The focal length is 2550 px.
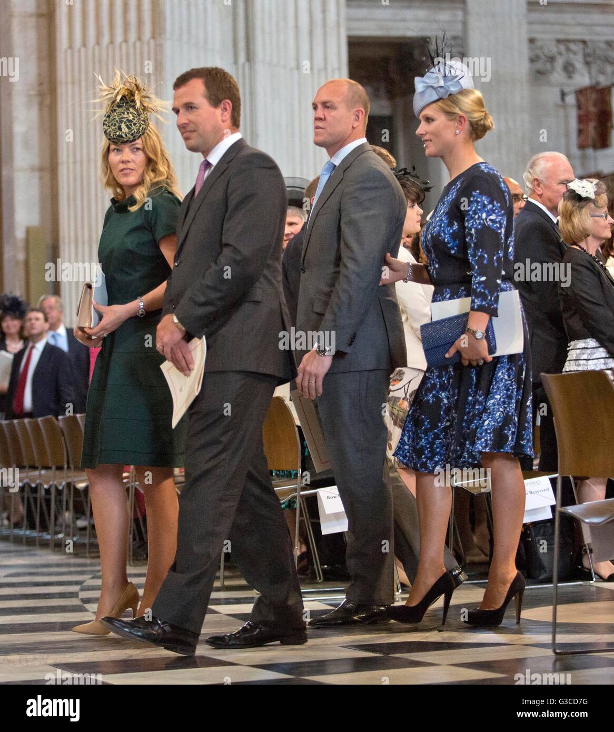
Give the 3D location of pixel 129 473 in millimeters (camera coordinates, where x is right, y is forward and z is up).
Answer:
(-1014, 14531, -614)

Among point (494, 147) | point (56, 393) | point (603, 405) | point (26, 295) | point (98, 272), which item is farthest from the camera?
point (494, 147)

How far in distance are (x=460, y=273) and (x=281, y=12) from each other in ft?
47.5

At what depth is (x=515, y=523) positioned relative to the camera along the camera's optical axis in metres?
8.09

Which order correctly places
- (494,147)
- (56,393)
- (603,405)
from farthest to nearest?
(494,147) > (56,393) > (603,405)

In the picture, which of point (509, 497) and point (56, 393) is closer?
point (509, 497)

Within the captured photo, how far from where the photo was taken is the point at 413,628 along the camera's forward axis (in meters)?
8.23

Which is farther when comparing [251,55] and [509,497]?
[251,55]

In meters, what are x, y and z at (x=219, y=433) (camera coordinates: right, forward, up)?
(-0.25, 7.23, -0.19)

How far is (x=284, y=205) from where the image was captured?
7.62m

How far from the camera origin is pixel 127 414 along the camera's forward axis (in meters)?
8.21

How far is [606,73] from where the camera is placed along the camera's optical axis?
35844 millimetres

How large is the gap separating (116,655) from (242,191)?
139cm

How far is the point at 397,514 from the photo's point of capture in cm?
950

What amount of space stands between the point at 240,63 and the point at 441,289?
46.3 feet

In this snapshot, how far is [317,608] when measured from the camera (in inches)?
384

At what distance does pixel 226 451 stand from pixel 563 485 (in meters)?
5.57

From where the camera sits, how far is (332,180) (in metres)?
8.62

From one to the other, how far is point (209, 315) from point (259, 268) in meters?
0.22

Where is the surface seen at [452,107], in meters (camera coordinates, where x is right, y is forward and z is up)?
(0.48, 8.40, 0.85)

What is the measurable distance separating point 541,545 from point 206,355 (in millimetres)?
4299

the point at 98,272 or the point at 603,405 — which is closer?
the point at 603,405

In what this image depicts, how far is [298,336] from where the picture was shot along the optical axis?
27.3ft
